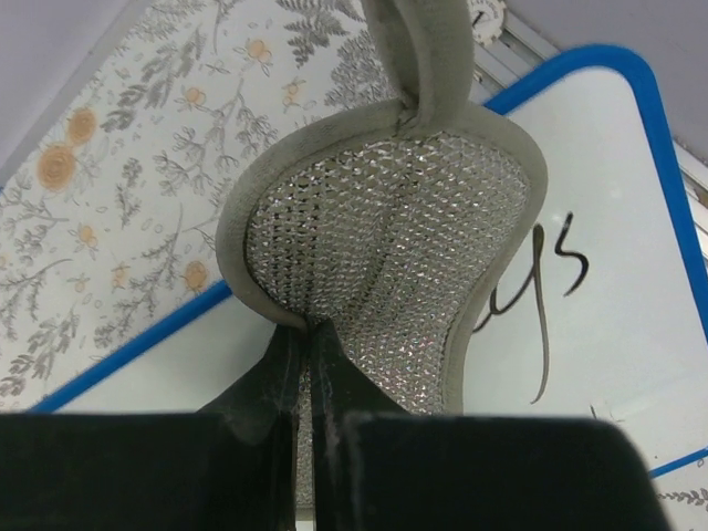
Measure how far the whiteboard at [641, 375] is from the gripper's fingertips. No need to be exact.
Approximately 14 cm.
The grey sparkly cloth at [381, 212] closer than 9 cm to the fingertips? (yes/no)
Yes.
